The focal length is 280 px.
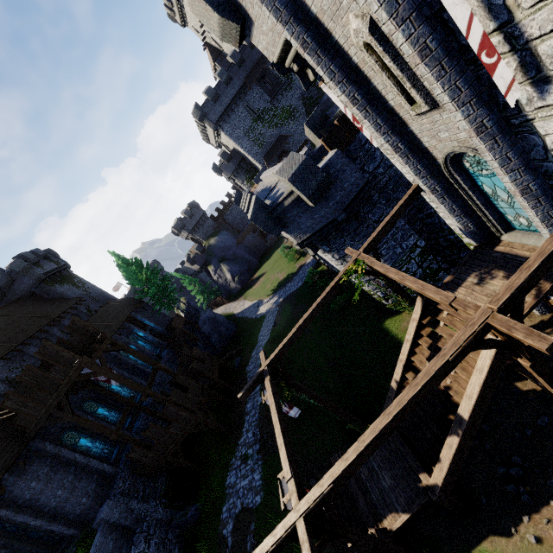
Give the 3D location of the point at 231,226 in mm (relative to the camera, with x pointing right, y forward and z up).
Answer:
(-9490, 57844, 10394)

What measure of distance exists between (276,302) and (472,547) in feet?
93.5

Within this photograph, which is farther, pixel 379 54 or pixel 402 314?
pixel 402 314

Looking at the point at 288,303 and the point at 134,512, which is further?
the point at 288,303

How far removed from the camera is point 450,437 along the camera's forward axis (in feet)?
28.3

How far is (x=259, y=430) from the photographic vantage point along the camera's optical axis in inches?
710

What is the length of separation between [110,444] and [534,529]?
24379 mm

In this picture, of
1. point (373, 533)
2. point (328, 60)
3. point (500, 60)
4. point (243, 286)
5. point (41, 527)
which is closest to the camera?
point (500, 60)

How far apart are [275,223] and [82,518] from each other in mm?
21922

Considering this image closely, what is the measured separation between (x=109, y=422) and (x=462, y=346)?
25799 millimetres

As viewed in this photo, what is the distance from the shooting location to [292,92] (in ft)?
140

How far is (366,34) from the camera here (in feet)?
20.1

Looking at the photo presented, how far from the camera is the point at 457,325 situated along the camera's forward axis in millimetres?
9055

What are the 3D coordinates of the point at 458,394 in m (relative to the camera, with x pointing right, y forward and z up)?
(5.76, 8.75, -3.73)

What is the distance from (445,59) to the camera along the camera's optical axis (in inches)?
202

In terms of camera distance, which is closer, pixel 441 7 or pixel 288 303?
pixel 441 7

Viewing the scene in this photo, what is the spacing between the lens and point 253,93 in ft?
137

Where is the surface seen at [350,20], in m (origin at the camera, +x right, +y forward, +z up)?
(1.66, 6.21, 5.76)

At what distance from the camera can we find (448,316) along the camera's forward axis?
9.48m

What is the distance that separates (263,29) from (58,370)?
19632 mm

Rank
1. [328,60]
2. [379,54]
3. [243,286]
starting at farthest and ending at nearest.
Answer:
1. [243,286]
2. [328,60]
3. [379,54]

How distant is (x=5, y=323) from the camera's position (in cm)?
2847

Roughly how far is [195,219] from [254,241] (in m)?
13.0
